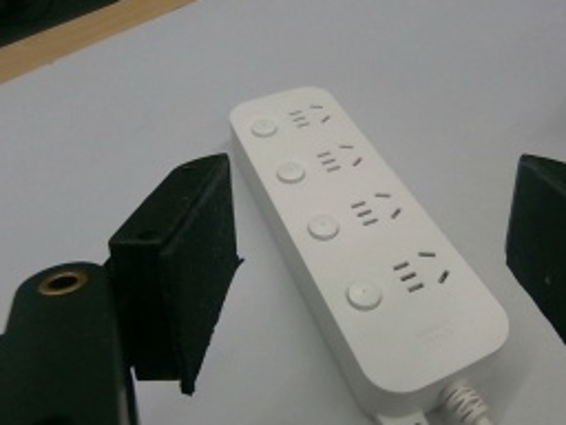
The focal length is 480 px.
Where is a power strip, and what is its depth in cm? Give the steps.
Pixel: (363, 244)
Endpoints: (316, 325), (457, 251)
Size in pixels = √((457 − 316)² + (325 − 251)²) = 159 px
Real size ≈ 7.4 cm
Distance from the camera = focal length × real size / size in pixels = 480 × 7.4 / 159 = 22.3 cm
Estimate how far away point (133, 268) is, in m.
0.074
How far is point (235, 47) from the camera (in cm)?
40.9
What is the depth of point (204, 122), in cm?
34.0
